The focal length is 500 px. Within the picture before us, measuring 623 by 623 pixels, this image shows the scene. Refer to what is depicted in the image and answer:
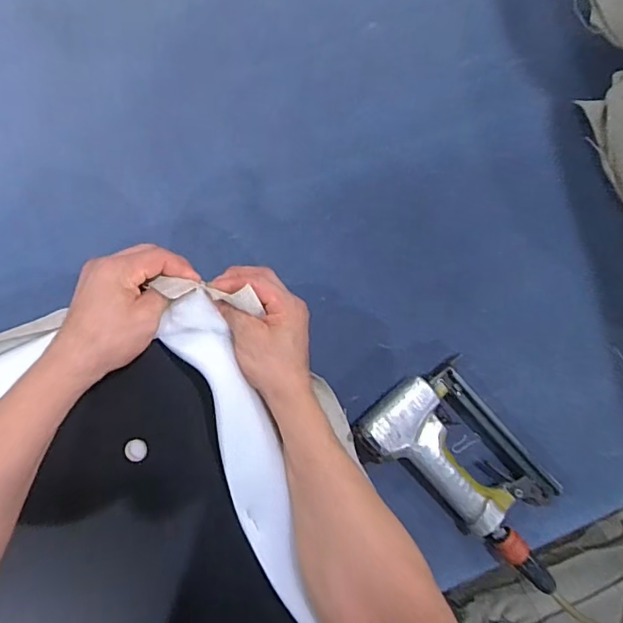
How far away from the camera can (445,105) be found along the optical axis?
598mm

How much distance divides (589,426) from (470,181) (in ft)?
1.01

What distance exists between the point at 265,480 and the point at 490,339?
29.9 centimetres

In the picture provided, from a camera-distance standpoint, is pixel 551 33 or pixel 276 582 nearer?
pixel 276 582

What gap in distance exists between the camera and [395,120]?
59.5cm

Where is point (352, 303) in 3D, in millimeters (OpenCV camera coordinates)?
(46, -9, 557)

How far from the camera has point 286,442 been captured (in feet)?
1.51

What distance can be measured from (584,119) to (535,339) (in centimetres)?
26.8

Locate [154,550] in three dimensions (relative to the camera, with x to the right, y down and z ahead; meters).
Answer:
(-0.148, 0.226, 0.469)

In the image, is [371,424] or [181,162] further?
[181,162]

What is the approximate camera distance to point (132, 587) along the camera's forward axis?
1.518 feet

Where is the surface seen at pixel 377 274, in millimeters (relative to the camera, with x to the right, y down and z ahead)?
(77, -42, 574)

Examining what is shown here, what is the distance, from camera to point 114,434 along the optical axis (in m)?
0.47

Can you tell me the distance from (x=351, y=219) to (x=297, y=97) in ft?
0.53

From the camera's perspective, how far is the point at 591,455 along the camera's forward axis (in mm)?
546

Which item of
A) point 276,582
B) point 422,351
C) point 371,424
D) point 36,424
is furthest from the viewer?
point 422,351

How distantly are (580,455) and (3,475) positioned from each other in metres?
0.55

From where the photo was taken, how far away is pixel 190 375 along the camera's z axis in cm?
46.6

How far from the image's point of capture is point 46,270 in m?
0.56

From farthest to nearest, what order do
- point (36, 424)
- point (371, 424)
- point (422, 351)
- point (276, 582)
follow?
point (422, 351)
point (371, 424)
point (276, 582)
point (36, 424)

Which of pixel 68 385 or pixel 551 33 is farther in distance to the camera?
pixel 551 33

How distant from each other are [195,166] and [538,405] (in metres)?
0.48

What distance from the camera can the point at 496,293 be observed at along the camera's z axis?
0.58 meters
